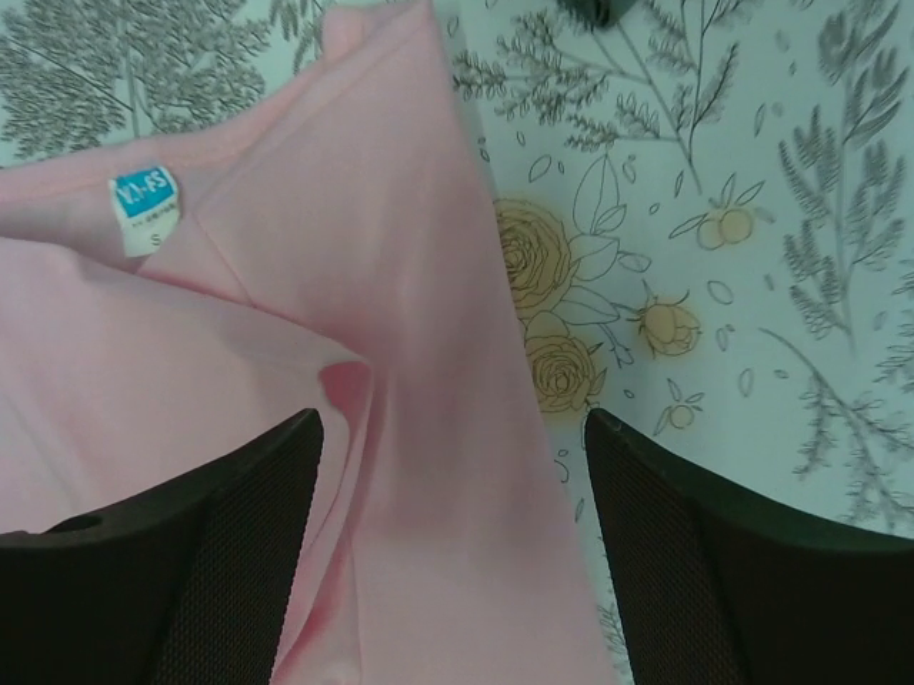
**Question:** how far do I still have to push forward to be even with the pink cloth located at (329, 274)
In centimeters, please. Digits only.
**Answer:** 5.5

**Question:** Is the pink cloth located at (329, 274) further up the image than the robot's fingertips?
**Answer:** yes

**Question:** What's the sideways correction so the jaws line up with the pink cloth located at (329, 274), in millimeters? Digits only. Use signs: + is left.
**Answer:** 41

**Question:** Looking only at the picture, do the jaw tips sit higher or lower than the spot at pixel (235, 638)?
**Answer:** higher

